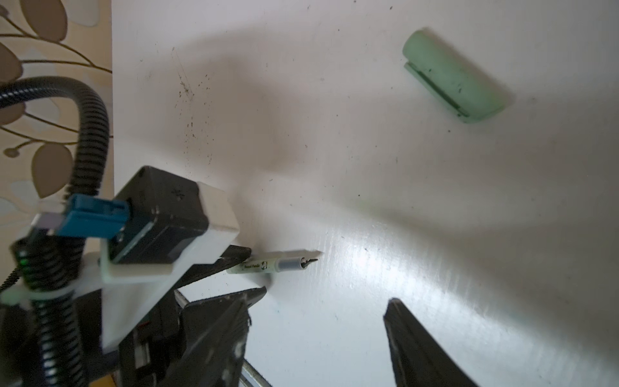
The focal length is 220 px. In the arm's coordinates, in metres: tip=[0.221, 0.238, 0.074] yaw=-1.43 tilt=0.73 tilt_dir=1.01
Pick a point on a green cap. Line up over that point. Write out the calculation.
Green cap: at (455, 76)
Going straight down, the gripper lands at: (369, 265)
Error right in the picture ≈ 0.050 m
Error up in the picture ≈ 0.101 m
Picture right, in the arm's axes = (cos(yaw), sin(yaw)) = (cos(-1.43), sin(-1.43)) = (0.140, -0.990)
Picture up, in the arm's axes = (-sin(yaw), cos(yaw)) = (0.990, 0.140)
Move = error right × picture right + error up × picture up = 0.050 × (0.140, -0.990) + 0.101 × (0.990, 0.140) = (0.107, -0.035) m
New position = tip + move = (0.221, 0.238) + (0.107, -0.035) = (0.328, 0.203) m
Length of the move = √(0.107² + (-0.035)²) = 0.113 m
Lined up already (within 0.02 m)? 0.113 ≥ 0.02, so no
